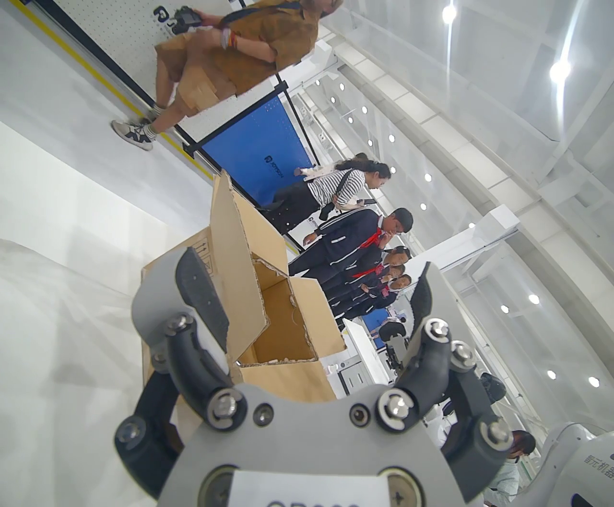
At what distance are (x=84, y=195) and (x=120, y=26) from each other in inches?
79.91

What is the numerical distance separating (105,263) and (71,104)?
5.366 feet

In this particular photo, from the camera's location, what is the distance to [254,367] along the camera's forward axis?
0.990 ft

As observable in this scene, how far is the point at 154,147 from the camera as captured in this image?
1823mm

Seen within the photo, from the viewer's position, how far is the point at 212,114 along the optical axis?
2165mm

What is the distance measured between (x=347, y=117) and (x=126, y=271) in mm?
7131

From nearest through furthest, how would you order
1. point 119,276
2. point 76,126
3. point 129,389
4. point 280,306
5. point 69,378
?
point 69,378, point 129,389, point 119,276, point 280,306, point 76,126

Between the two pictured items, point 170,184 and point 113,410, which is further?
point 170,184

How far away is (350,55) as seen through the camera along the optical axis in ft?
18.102

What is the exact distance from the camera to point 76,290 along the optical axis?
0.981 ft

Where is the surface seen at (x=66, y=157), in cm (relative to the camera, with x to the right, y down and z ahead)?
(-122.3, -47.8, 104.9)

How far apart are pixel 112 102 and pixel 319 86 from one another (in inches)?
240.76

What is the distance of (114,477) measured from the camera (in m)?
0.231

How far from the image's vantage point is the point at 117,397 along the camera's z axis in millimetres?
280

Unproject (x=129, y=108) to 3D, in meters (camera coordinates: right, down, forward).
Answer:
(-1.469, -1.171, 1.736)

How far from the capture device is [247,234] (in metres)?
0.493

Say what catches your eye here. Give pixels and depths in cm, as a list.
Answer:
- box [283, 331]: 54.8 cm

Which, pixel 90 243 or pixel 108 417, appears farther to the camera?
pixel 90 243
